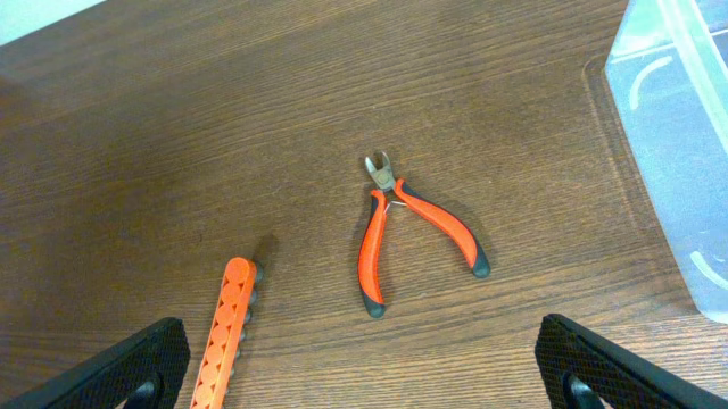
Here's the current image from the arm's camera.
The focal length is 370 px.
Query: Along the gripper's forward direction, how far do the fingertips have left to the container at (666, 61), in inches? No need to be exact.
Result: Something like 4 inches.
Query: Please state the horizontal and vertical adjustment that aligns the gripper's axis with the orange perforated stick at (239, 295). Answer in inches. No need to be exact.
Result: Go 3 inches left and 4 inches down.
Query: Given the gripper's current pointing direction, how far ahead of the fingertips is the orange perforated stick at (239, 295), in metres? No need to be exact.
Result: I'd say 0.13 metres.
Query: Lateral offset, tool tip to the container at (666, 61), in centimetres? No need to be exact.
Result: Roughly 13 centimetres right.
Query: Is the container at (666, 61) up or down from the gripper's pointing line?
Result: It's up.
